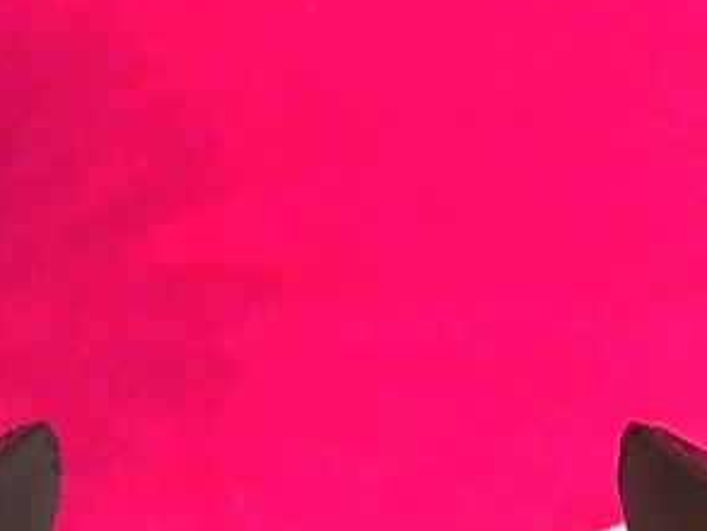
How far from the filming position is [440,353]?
0.752 feet

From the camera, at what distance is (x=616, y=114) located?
0.230 metres

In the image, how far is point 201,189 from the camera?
194 mm

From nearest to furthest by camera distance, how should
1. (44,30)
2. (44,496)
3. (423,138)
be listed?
(44,496)
(44,30)
(423,138)

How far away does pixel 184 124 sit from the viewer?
189 millimetres

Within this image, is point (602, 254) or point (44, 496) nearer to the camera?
point (44, 496)

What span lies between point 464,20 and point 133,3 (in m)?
0.070

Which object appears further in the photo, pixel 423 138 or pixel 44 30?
pixel 423 138

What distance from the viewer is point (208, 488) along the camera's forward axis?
8.39 inches

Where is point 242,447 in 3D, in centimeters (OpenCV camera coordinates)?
(-2.6, 4.2, 21.4)

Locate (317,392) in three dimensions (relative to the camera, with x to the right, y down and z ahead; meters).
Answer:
(-0.009, 0.030, 0.219)

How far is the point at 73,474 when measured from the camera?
0.648ft

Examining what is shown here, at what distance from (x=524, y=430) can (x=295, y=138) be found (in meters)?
0.103

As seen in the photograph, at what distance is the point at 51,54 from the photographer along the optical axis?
0.176m

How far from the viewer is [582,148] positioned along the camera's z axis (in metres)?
0.229

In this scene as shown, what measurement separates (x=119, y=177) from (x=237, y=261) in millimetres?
31

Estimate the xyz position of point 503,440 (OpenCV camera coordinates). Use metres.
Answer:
(0.039, 0.046, 0.246)

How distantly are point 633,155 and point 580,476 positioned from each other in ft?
0.296

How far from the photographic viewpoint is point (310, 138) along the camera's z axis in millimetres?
200

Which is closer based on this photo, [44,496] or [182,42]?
[44,496]

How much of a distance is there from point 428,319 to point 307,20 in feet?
0.245

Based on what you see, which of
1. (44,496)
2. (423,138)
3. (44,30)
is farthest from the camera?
(423,138)

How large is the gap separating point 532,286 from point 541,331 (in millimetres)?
13
